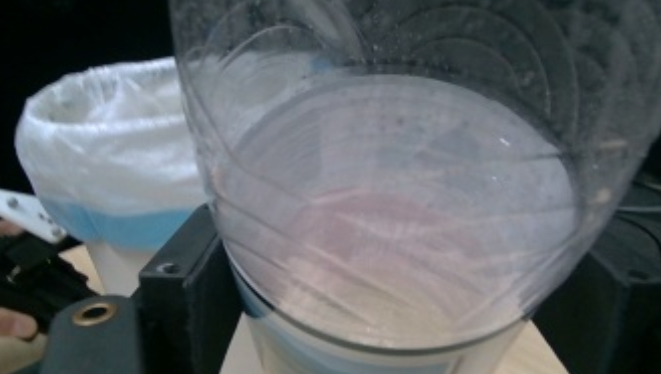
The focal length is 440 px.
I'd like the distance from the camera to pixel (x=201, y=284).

Its depth is about 3.0 in.

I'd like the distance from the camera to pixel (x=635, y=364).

Its depth is about 2.9 in.

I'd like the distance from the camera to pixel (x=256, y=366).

Its depth is about 13.7 in.

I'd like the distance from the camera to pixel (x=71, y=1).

Its depth is about 34.2 in.

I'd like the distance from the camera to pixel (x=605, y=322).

Its depth is about 2.9 in.

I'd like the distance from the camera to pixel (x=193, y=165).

Its depth is about 9.9 in.

